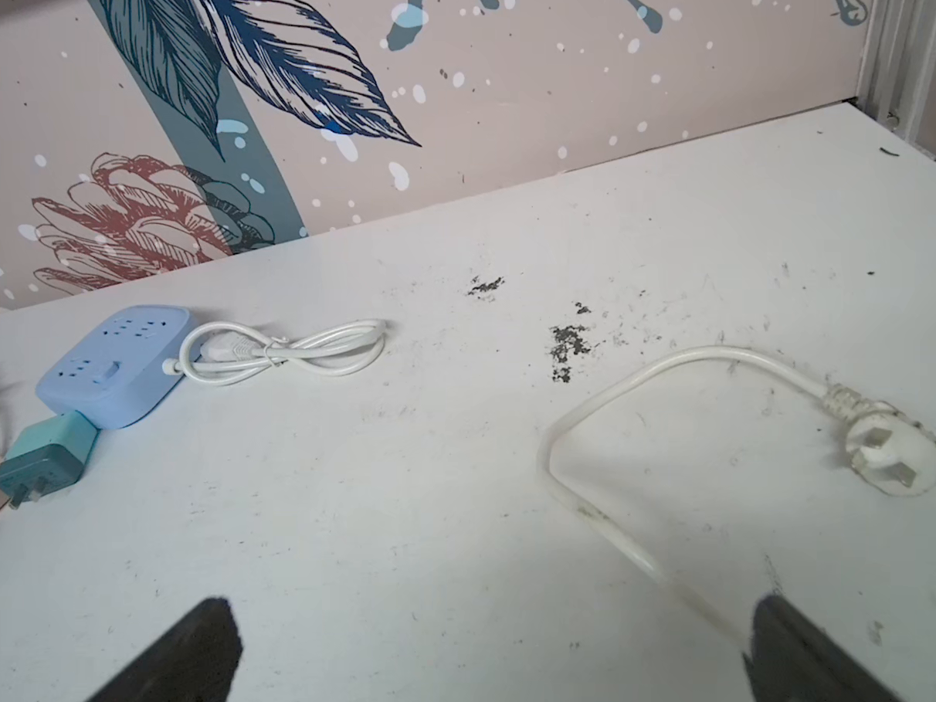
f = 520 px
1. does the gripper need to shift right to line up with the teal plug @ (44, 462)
no
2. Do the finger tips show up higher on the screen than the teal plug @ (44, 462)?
no
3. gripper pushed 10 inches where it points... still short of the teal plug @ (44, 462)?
no
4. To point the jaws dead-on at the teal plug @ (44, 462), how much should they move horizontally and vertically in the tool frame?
11.2 inches left; 5.4 inches down
